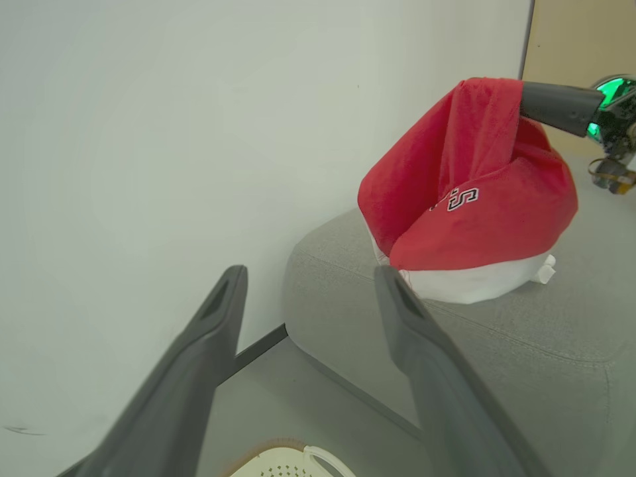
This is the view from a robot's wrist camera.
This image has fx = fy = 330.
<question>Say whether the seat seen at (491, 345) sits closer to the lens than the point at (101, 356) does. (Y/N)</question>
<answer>Y</answer>
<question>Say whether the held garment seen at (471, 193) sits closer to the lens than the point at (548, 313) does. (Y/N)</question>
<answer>Y</answer>
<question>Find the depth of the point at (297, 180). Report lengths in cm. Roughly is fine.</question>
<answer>about 73 centimetres</answer>
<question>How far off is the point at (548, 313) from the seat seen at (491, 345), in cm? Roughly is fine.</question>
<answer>about 8 centimetres</answer>
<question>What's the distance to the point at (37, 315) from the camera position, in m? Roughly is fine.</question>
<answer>about 0.45 metres</answer>
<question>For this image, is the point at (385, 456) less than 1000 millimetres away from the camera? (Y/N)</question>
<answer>Y</answer>
